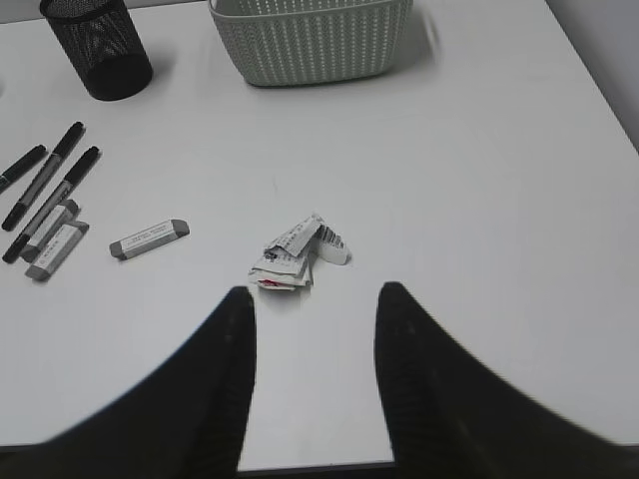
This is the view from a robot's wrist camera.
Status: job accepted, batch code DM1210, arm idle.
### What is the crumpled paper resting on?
On the white table

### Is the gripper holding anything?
No, the gripper's fingers are open and empty.

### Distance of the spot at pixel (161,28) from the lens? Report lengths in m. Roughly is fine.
0.60

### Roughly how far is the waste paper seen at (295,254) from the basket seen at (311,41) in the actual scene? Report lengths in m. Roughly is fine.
0.22

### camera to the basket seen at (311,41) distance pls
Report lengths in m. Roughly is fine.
0.45

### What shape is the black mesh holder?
The black mesh holder is round, like a cup.

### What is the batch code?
The batch code is DM1210.

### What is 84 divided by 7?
84 divided by 7 is 12.

